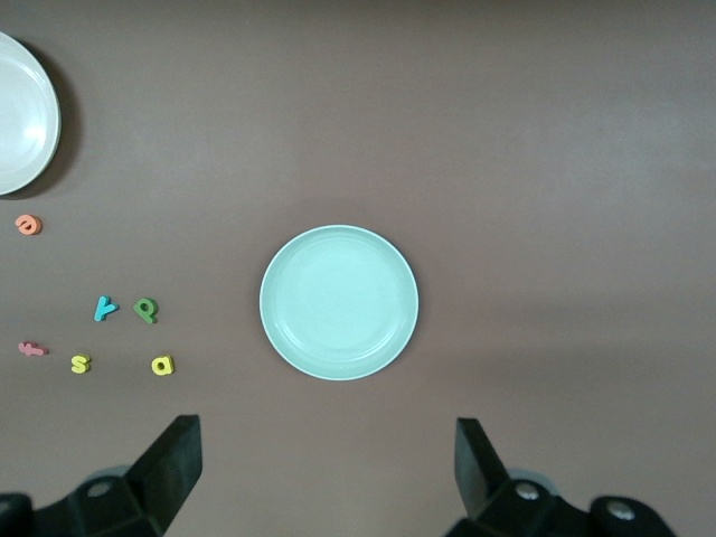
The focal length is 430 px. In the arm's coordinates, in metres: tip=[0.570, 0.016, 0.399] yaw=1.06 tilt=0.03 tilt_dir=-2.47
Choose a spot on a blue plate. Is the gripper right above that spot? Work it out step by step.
Blue plate: at (339, 290)
Going straight down, the gripper lands at: (357, 284)
Error right in the picture ≈ -0.024 m
Error up in the picture ≈ -0.008 m
Picture right, in the arm's axes = (cos(yaw), sin(yaw)) = (cos(1.06), sin(1.06)) = (0.489, 0.872)
Picture up, in the arm's axes = (-sin(yaw), cos(yaw)) = (-0.872, 0.489)
Move = error right × picture right + error up × picture up = -0.024 × (0.489, 0.872) + (-0.008) × (-0.872, 0.489) = (-0.005, -0.025) m
New position = tip + move = (0.570, 0.016) + (-0.005, -0.025) = (0.565, -0.009) m
Length of the move = √((-0.005)² + (-0.025)²) = 0.025 m
Lined up (within 0.02 m)? 0.025 ≥ 0.02, so no
